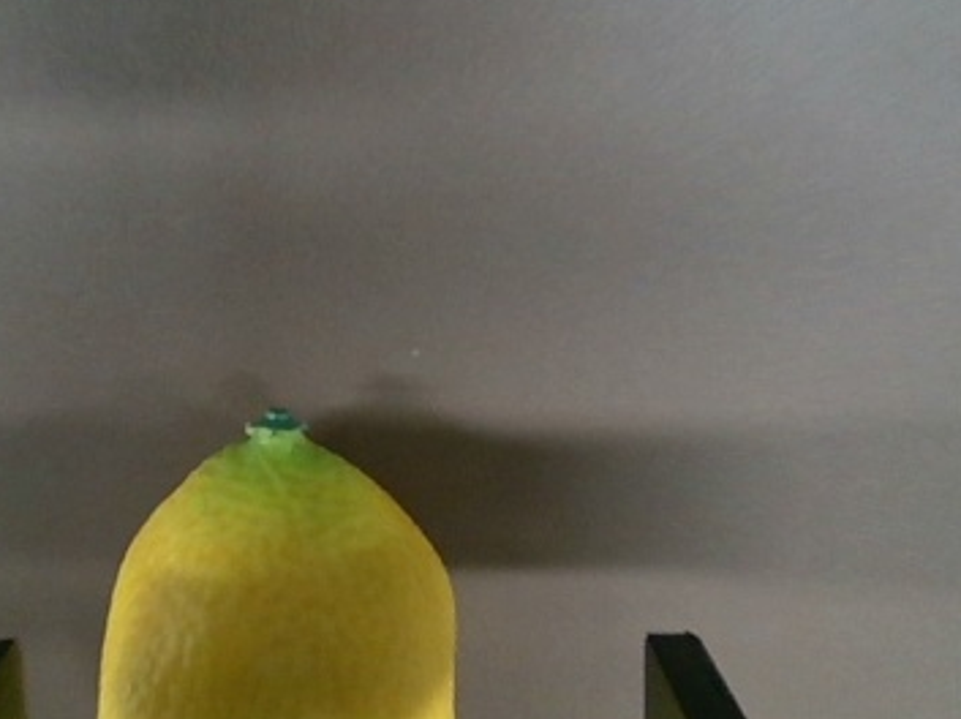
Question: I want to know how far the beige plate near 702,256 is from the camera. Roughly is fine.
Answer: I don't see the beige plate anywhere in the frame.

